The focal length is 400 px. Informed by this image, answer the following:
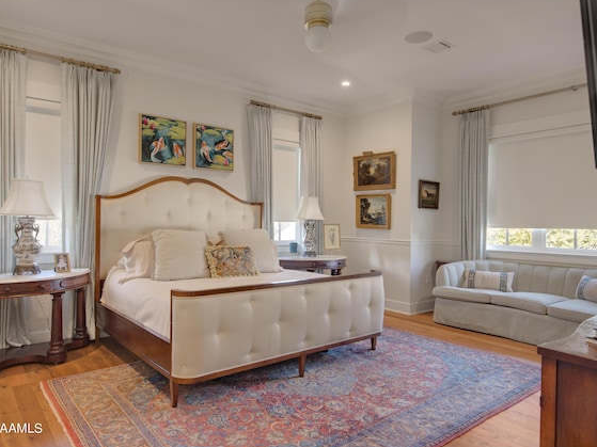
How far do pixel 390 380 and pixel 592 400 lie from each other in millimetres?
1987

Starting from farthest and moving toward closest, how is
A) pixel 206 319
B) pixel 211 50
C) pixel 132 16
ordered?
1. pixel 211 50
2. pixel 132 16
3. pixel 206 319

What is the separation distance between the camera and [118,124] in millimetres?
4144

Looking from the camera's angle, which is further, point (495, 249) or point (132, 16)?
point (495, 249)

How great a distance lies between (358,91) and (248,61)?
1.70 m

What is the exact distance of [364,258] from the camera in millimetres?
5972

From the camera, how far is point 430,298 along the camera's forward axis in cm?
564

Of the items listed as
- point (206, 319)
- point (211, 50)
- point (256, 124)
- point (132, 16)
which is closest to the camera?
point (206, 319)

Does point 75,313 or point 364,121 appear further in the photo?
point 364,121

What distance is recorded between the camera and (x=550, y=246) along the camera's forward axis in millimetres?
4860

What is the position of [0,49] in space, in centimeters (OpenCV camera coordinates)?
(-261, -152, 346)

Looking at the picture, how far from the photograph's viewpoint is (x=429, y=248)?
18.5ft

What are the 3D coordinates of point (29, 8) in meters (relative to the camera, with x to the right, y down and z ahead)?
(-2.22, -1.78, 3.27)

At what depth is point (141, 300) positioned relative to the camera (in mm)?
2987

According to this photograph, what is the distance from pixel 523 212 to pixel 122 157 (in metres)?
4.71

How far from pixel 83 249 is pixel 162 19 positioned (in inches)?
87.4

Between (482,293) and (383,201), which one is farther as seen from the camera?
(383,201)

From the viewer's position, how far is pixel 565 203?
15.4ft

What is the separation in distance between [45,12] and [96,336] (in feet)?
9.56

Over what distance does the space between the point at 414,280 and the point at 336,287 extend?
2.47 meters

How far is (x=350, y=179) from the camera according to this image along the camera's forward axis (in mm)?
6173

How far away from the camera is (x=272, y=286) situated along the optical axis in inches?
113

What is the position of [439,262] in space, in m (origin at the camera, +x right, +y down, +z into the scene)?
(1.92, 0.54, 5.57)
